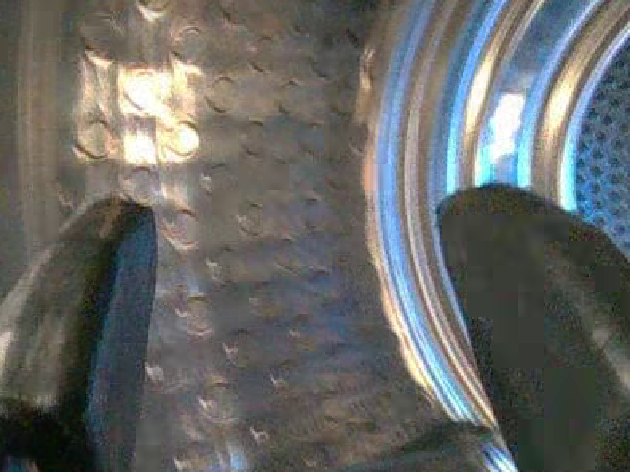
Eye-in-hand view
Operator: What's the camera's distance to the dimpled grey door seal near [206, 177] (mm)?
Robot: Maybe 424 mm.
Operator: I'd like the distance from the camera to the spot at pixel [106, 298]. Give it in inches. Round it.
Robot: Somewhere near 3 in.
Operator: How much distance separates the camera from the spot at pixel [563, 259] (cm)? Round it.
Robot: That's 7 cm.
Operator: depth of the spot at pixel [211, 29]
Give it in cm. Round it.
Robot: 40 cm or so.
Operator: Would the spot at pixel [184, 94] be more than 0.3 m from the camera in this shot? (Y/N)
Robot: Y
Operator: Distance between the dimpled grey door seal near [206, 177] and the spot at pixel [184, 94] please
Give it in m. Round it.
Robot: ~0.06 m
